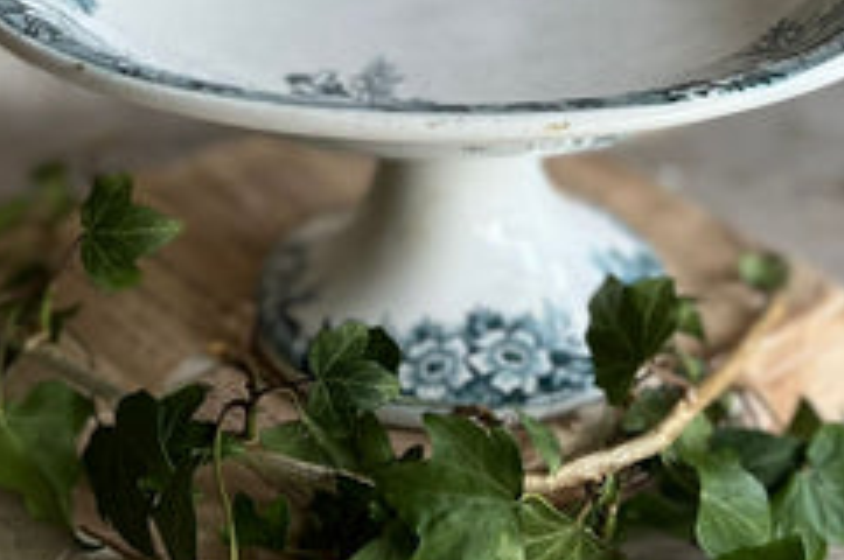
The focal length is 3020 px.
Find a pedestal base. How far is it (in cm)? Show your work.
Location: (457, 281)
Opposite edges: (264, 278), (663, 271)
Apparent size = sqrt((663 - 264)^2 + (278 - 271)^2) = 399 px
Physical size ≈ 8.9 cm
Depth = focal length * physical size / apparent size = 3020 * 8.9 / 399 = 67.4 cm
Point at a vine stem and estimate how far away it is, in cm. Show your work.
Location: (667, 421)
Opposite edges: (537, 495), (782, 316)
Apparent size = sqrt((782 - 537)^2 + (495 - 316)^2) = 303 px
Physical size ≈ 6.4 cm
Depth = focal length * physical size / apparent size = 3020 * 6.4 / 303 = 63.8 cm
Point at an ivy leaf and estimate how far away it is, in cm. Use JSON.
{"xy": [155, 477], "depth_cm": 60.5}
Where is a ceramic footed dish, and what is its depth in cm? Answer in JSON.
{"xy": [464, 19], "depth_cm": 69.6}
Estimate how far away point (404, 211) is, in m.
0.682
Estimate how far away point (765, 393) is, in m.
0.692
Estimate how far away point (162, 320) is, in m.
0.712
